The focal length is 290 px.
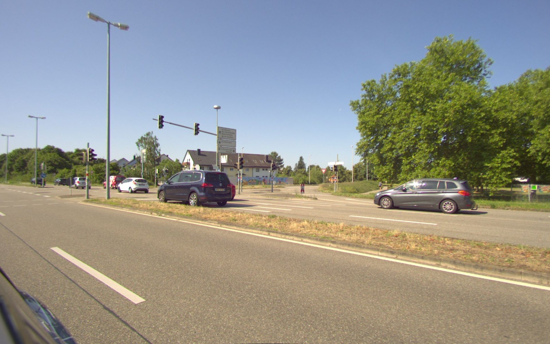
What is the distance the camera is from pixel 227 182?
541 inches

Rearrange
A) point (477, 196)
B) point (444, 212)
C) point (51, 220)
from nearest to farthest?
point (51, 220), point (477, 196), point (444, 212)

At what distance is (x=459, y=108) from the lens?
27153 millimetres

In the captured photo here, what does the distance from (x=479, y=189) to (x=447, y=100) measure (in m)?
14.7

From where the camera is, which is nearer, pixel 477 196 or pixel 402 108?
pixel 477 196

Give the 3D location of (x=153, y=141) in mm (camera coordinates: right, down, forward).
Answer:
(-29089, -7134, 71181)

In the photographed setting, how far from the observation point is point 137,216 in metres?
10.6

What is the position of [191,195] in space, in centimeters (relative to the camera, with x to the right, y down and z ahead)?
(-370, 109, 1330)

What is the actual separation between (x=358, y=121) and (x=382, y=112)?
12.7ft

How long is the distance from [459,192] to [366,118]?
60.3 ft

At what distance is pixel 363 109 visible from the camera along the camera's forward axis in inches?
1240

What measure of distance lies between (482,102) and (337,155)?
50.6 feet

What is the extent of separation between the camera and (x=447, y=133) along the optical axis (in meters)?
25.7

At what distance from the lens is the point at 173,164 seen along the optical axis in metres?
63.7

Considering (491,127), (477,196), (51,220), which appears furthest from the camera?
(491,127)

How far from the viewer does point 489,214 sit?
1284 centimetres

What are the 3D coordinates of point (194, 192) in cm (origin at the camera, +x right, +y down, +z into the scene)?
(-361, 101, 1363)

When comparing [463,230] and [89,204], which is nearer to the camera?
[463,230]

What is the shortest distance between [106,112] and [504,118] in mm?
33060

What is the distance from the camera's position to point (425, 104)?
26.1m

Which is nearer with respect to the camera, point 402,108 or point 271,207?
point 271,207

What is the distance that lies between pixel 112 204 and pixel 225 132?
57.9 ft

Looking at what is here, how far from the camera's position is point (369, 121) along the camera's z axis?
29182mm
